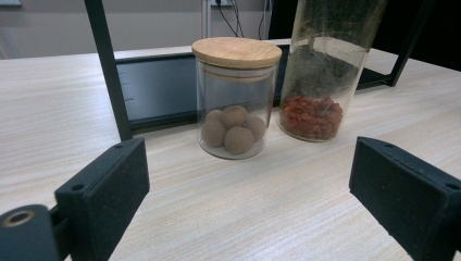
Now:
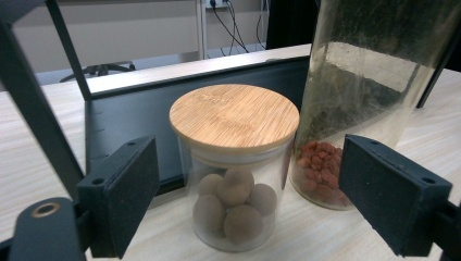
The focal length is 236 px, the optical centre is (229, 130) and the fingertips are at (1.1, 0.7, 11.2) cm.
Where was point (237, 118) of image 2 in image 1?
[238, 50]
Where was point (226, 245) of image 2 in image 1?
[226, 155]
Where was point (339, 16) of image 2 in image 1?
out of view
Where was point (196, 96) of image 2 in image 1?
[210, 40]
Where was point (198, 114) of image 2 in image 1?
[212, 47]
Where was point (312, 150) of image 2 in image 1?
[296, 101]
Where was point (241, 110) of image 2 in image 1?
[242, 47]
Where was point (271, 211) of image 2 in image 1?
[260, 133]
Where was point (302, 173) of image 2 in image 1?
[287, 116]
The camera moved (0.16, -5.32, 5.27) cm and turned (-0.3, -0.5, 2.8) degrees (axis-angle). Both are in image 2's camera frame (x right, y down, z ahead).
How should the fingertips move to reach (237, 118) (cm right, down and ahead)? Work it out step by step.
Same point in image 1: (238, 50)
Lens distortion: small
Corrected for the turn = (238, 50) rotated by (0.3, 0.5, -2.8) degrees = (236, 48)
Parallax in y = 48 - 118 = -70 px
Pixels from centre = 48 - 130 = -82 px
Depth = (focal length * move down - pixels from centre * move ahead) / parallax = (236 * (-5.32) - (-82) * 5.27) / (-70) = (-1255.52 - (-432.14)) / (-70) = -823.38 / (-70) = 11.8 cm
Right of the camera = (x - centre x) * depth / focal length = (237 - 229) * 11.8 / 236 = 0.4 cm
Down from the camera = (y - centre y) * depth / focal length = (118 - 130) * 11.8 / 236 = -0.6 cm
Offset = (right, down, depth) - fingertips = (0.4, -0.6, 11.8) - (1.1, 0.7, 11.2) = (-0.7, -1.3, 0.6) cm
Between the fingers? maybe
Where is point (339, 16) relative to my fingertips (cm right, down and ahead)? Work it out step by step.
Same point in image 1: out of view, so can't triangulate
Estimated depth: about 11.8 cm
Right of the camera = (x - centre x) * depth / focal length = (339 - 229) * 11.8 / 236 = 5.5 cm
Down from the camera = (y - centre y) * depth / focal length = (16 - 130) * 11.8 / 236 = -5.7 cm
Offset = (right, down, depth) - fingertips = (5.5, -5.7, 11.8) - (1.1, 0.7, 11.2) = (4.4, -6.4, 0.6) cm
Between the fingers? no
